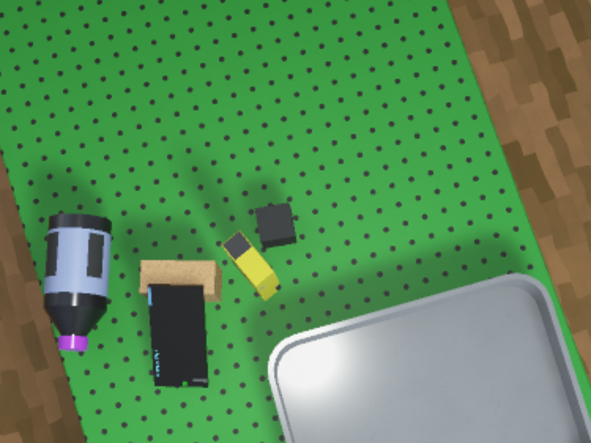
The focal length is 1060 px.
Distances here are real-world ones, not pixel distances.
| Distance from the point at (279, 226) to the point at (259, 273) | 91 mm |
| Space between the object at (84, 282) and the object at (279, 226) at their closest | 153 mm |
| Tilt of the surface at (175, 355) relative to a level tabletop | 32° |
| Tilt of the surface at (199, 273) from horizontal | 0° |
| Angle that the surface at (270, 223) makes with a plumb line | 90° |
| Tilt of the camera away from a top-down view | 13° |
